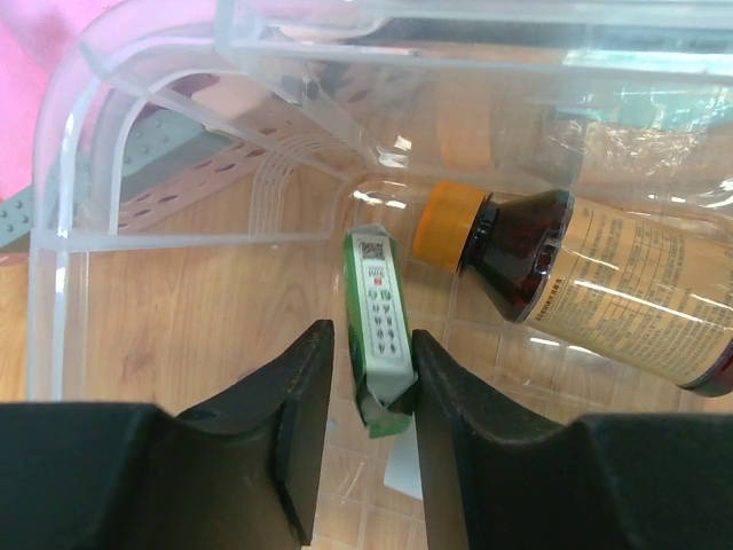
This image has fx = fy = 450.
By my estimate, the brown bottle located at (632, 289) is 11.9cm from the camera.
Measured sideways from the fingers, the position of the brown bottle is 7.0cm to the right.
